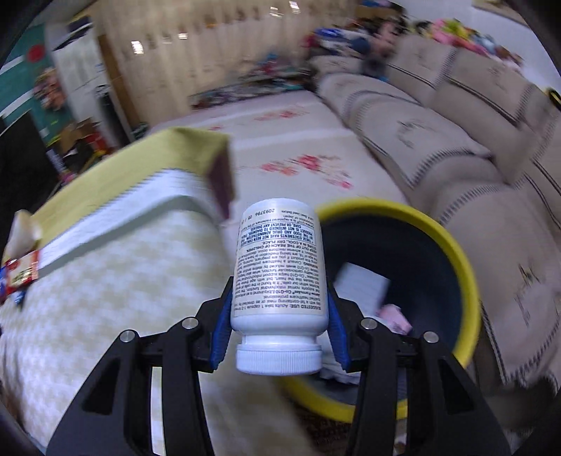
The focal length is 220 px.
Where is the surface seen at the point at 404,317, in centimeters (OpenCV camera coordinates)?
(18.5, 12.9, 25.9)

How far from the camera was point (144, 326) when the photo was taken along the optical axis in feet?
0.417

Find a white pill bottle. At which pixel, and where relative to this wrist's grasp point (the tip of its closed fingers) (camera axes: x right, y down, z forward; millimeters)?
(279, 270), offset (-1, -20, -40)

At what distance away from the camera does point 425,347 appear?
0.059 m

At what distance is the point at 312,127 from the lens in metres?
1.337

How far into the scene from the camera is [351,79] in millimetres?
1206

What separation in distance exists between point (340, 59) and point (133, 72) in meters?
2.292

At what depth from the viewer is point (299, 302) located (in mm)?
82

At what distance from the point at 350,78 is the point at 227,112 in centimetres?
111.5

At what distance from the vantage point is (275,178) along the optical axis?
102.0 cm

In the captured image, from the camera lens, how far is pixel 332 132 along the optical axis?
1270 mm

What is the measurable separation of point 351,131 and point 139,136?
2.243m

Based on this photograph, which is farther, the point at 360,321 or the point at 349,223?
the point at 349,223

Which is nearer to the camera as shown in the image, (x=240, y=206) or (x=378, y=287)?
(x=378, y=287)

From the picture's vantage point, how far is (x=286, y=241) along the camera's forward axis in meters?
0.096

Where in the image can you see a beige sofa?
[473,158]

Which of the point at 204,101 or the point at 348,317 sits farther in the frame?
the point at 204,101

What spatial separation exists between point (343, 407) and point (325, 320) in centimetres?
10.6

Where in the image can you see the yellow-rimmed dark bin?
(452, 253)

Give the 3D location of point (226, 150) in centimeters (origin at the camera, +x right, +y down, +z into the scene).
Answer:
(-10.7, -16.3, 41.6)
